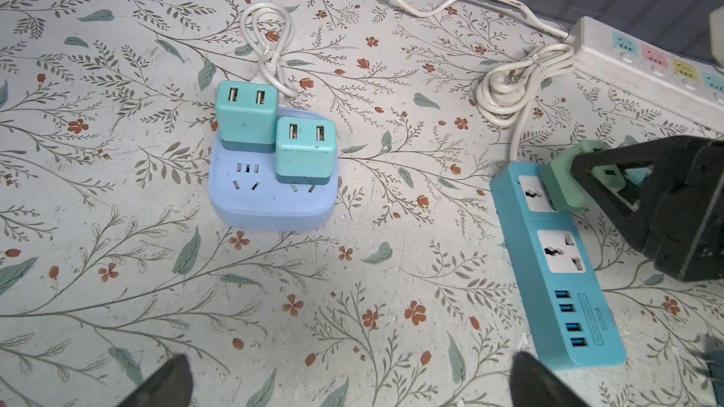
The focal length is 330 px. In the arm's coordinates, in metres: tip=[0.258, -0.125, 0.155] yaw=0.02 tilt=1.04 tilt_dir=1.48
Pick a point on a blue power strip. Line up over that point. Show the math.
Blue power strip: pixel (562, 266)
Going straight down, the gripper lands at: (306, 394)
Offset right in the picture ≈ 0.195 m
Offset up in the picture ≈ 0.079 m
Picture right, in the arm's axes = (cos(yaw), sin(yaw)) = (cos(0.02), sin(0.02)) = (1.000, 0.020)
Picture up, in the arm's axes = (-sin(yaw), cos(yaw)) = (-0.020, 1.000)
Move = offset right · picture right + offset up · picture up = 0.195 · (1.000, 0.020) + 0.079 · (-0.020, 1.000) = (0.193, 0.083) m
Goal = tip + move = (0.258, -0.125) + (0.193, 0.083) = (0.451, -0.042) m
Distance to move = √(0.193² + 0.083²) = 0.210 m
Lined up to begin with (within 0.02 m)? 0.210 ≥ 0.02, so no
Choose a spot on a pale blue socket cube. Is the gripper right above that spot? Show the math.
Pale blue socket cube: pixel (272, 190)
Going straight down, the gripper lands at: (306, 394)
Offset right in the picture ≈ -0.035 m
Offset up in the picture ≈ 0.122 m
Picture right, in the arm's axes = (cos(yaw), sin(yaw)) = (cos(0.02), sin(0.02)) = (1.000, 0.020)
Picture up, in the arm's axes = (-sin(yaw), cos(yaw)) = (-0.020, 1.000)
Move = offset right · picture right + offset up · picture up = -0.035 · (1.000, 0.020) + 0.122 · (-0.020, 1.000) = (-0.037, 0.121) m
Goal = tip + move = (0.258, -0.125) + (-0.037, 0.121) = (0.221, -0.004) m
Distance to move = √((-0.037)² + 0.121²) = 0.127 m
Lined up (within 0.02 m)? 0.127 ≥ 0.02, so no
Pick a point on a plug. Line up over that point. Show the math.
Plug: pixel (564, 180)
Going straight down, the gripper lands at: (306, 394)
Offset right in the picture ≈ 0.197 m
Offset up in the picture ≈ 0.136 m
Picture right, in the arm's axes = (cos(yaw), sin(yaw)) = (cos(0.02), sin(0.02)) = (1.000, 0.020)
Picture up, in the arm's axes = (-sin(yaw), cos(yaw)) = (-0.020, 1.000)
Move = offset right · picture right + offset up · picture up = 0.197 · (1.000, 0.020) + 0.136 · (-0.020, 1.000) = (0.194, 0.140) m
Goal = tip + move = (0.258, -0.125) + (0.194, 0.140) = (0.452, 0.015) m
Distance to move = √(0.194² + 0.140²) = 0.239 m
Lined up to begin with (within 0.02 m)? 0.239 ≥ 0.02, so no
